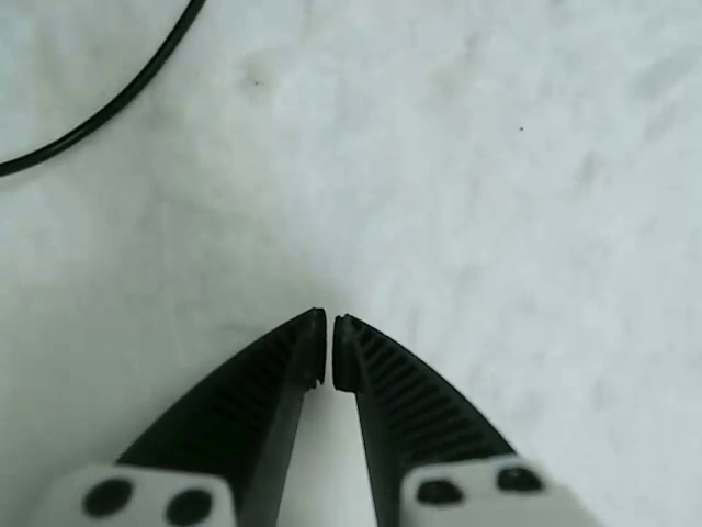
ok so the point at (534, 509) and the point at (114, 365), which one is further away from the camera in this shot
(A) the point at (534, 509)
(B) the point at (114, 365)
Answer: B
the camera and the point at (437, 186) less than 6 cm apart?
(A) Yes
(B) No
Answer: B
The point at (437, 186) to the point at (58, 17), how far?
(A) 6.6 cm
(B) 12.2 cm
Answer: B
